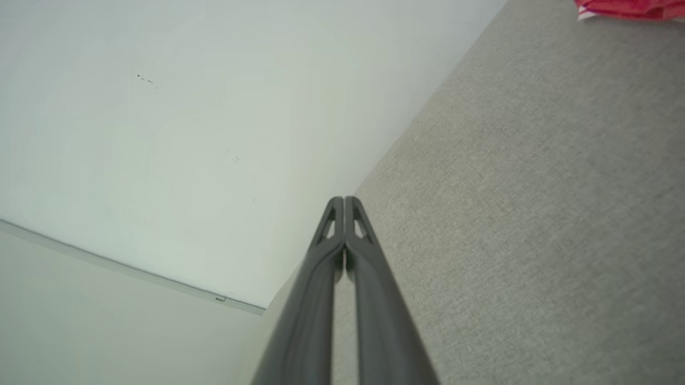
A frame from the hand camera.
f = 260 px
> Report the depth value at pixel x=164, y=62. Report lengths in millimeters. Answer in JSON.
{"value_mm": 567}
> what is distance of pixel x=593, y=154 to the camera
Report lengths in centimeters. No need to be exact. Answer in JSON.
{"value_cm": 15}
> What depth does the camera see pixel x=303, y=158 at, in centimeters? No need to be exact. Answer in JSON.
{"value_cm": 69}
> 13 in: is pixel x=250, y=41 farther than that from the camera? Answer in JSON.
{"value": true}
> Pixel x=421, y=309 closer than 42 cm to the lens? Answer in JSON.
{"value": true}
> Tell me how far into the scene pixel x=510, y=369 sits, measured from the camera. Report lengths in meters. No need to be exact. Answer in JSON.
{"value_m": 0.14}
